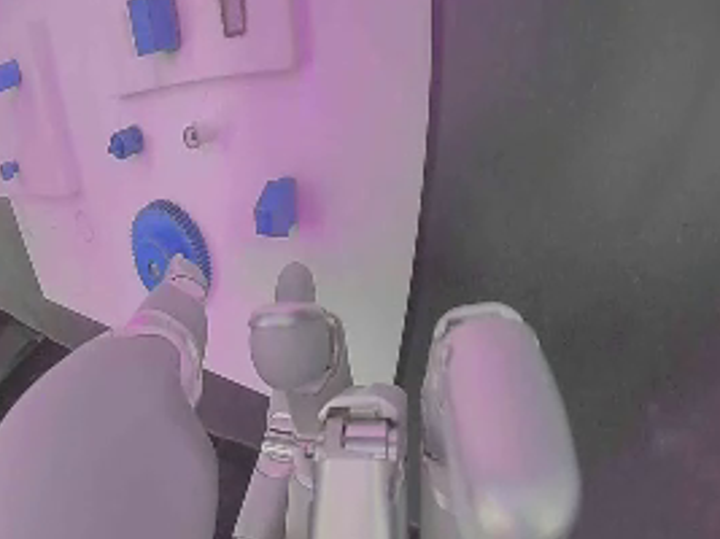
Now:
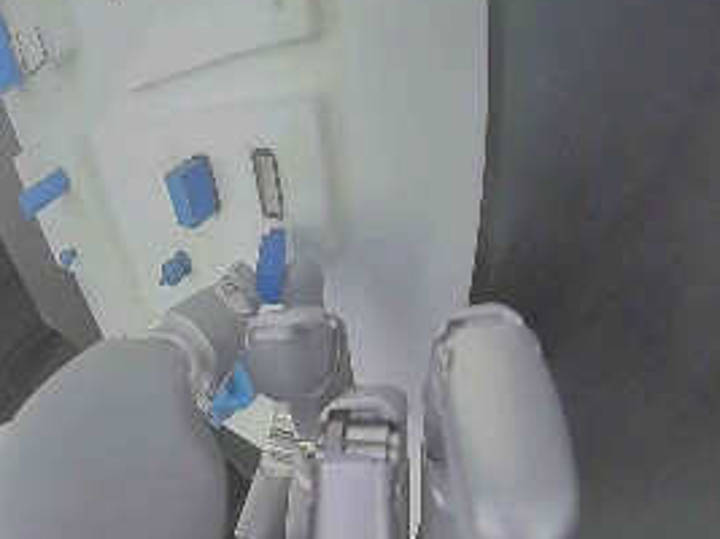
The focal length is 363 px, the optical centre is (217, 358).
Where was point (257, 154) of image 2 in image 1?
out of view
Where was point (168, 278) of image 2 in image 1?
[116, 150]
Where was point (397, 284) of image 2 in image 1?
[359, 86]
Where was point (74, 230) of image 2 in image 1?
[18, 131]
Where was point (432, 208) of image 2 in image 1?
out of view
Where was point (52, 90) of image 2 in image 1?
out of view
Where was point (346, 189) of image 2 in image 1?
out of view
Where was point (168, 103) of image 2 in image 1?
out of view
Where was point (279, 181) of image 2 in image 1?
out of view
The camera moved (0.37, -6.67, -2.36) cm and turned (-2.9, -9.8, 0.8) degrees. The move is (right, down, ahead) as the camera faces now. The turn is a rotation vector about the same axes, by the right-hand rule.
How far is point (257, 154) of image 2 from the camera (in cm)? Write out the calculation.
In image 1: out of view, so can't triangulate
Depth ≈ 13.0 cm
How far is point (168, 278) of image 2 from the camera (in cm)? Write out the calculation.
In image 1: (116, 150)
Lens distortion: too large to triangulate
Depth ≈ 21.5 cm
